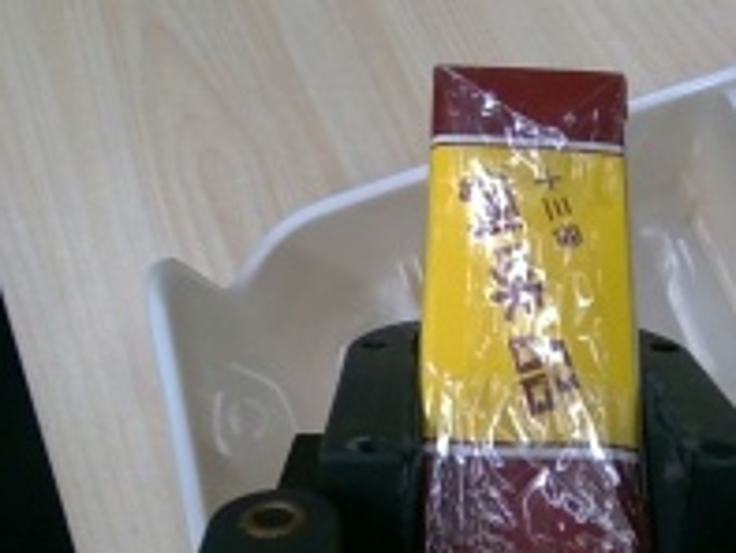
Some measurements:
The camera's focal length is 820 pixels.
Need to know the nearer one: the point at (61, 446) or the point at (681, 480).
point at (681, 480)

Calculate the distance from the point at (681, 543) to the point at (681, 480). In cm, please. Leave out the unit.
0.6

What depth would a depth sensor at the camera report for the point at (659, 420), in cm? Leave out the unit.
7.9

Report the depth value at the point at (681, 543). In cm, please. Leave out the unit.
7.1

